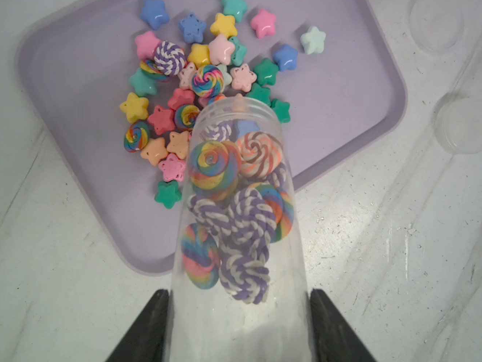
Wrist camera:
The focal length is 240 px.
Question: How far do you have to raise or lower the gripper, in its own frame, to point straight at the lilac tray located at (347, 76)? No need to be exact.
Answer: 5 cm up.

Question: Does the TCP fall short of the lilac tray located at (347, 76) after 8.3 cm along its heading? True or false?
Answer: True.

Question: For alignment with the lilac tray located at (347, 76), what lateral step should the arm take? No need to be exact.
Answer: 11 cm to the right.

